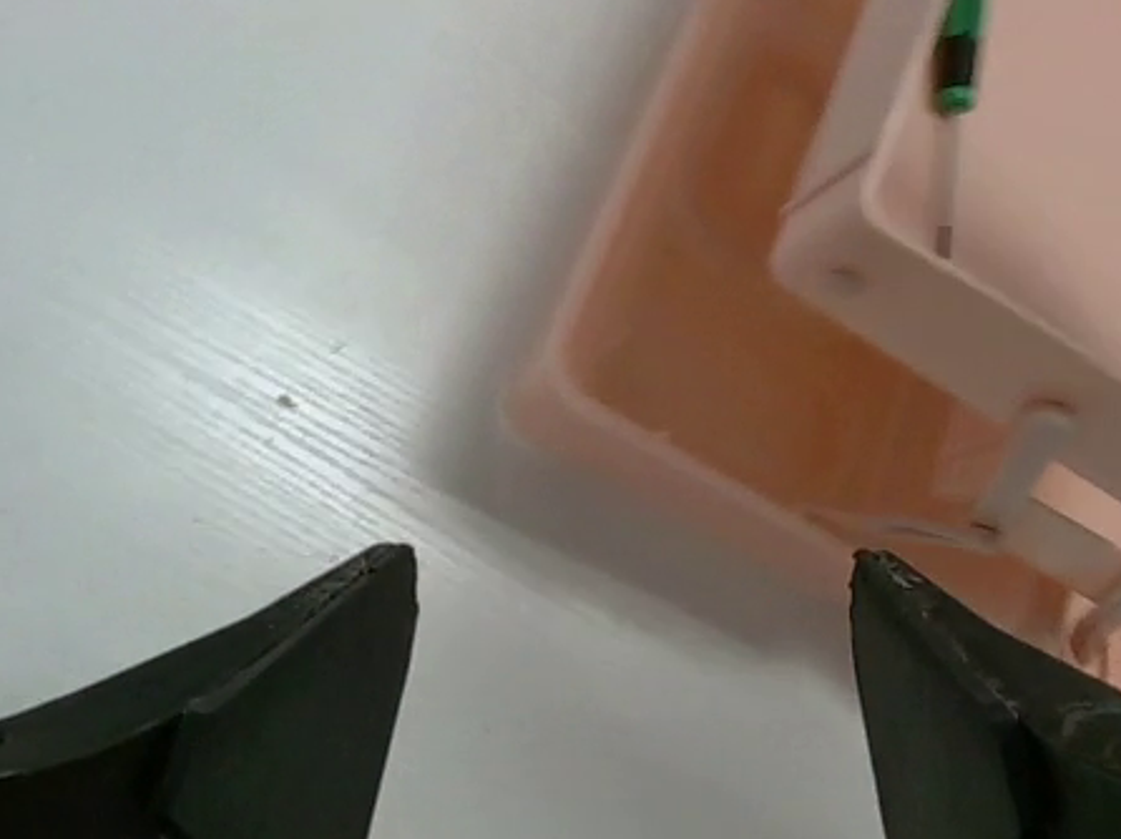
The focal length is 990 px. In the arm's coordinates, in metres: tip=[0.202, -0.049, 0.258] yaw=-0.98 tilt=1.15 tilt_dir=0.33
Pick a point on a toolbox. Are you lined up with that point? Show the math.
Toolbox: at (707, 362)
Where the gripper would land if lowered straight down: (316, 603)
Error right in the image ≈ 0.166 m
Error up in the image ≈ 0.114 m
Image right, in the arm's axes = (cos(yaw), sin(yaw)) = (cos(-0.98), sin(-0.98)) = (0.557, -0.830)
Image up, in the arm's axes = (-sin(yaw), cos(yaw)) = (0.830, 0.557)
Move = error right * image right + error up * image up = 0.166 * (0.557, -0.830) + 0.114 * (0.830, 0.557) = (0.187, -0.074) m
Goal = tip + move = (0.202, -0.049) + (0.187, -0.074) = (0.389, -0.123) m
Length of the move = sqrt(0.187^2 + (-0.074)^2) = 0.201 m
Lined up (within 0.02 m)? 0.201 >= 0.02, so no
